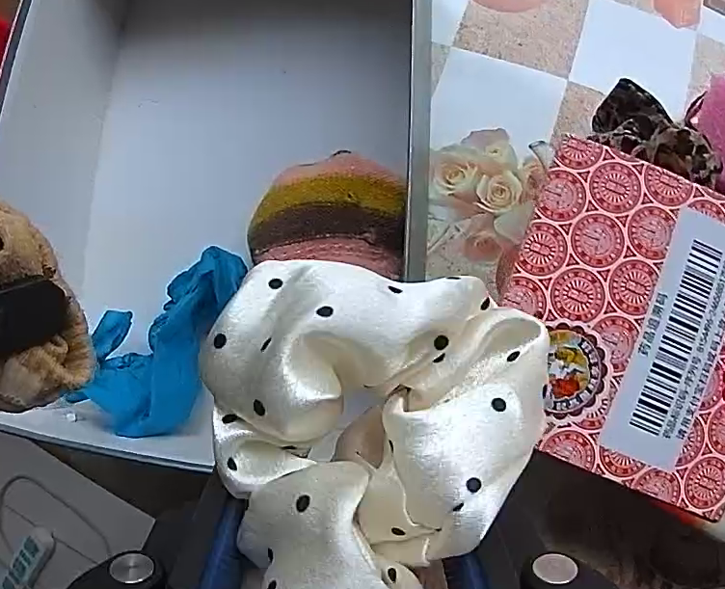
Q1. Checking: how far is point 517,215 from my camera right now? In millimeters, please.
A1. 291 mm

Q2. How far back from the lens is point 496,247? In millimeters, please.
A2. 291 mm

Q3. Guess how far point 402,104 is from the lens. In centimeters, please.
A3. 30.4 cm

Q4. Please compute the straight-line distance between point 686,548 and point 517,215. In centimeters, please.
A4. 19.4 cm

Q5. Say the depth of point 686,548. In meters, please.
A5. 0.250 m

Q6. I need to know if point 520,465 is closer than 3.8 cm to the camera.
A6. no

